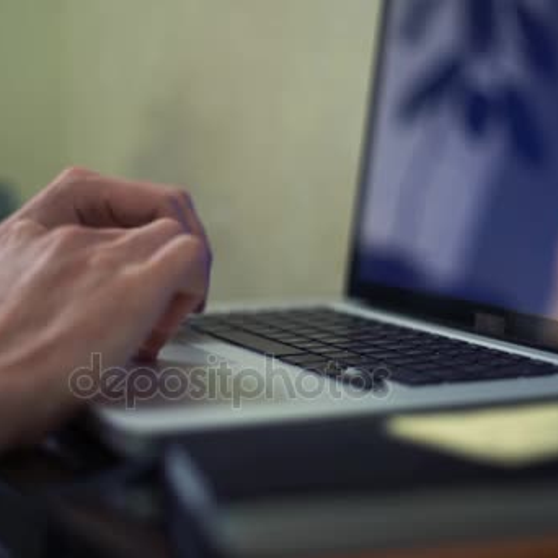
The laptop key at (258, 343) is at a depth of 64.9 centimeters.
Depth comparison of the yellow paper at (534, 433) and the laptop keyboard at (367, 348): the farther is the laptop keyboard.
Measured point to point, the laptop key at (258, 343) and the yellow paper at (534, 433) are 21.1 centimeters apart.
